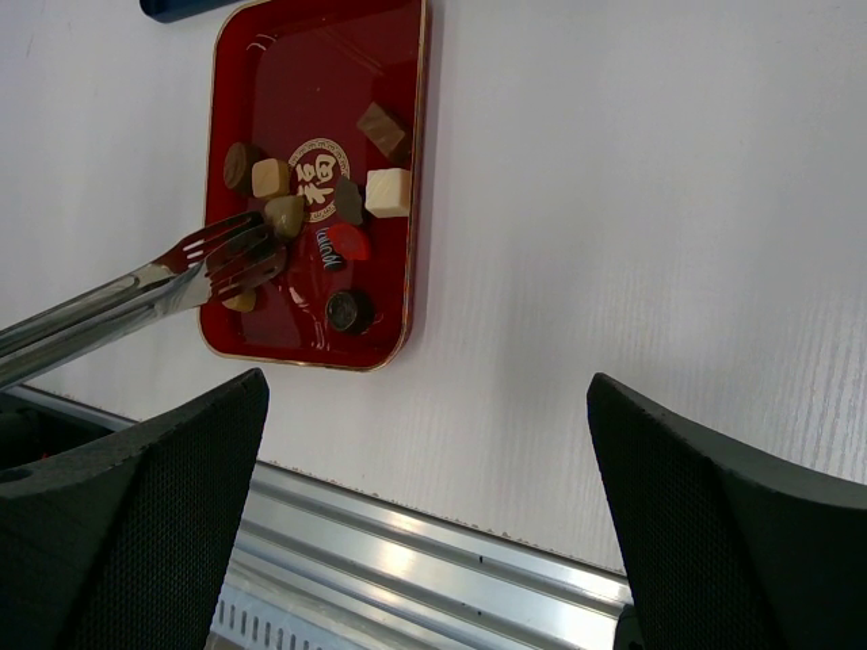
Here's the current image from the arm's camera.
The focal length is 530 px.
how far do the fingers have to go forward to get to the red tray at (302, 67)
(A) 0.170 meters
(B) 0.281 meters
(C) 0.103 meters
B
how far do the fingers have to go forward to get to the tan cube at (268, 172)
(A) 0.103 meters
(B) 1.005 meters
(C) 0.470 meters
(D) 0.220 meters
D
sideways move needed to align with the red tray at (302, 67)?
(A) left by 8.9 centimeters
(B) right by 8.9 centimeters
A
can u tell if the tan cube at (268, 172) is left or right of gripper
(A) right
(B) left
B
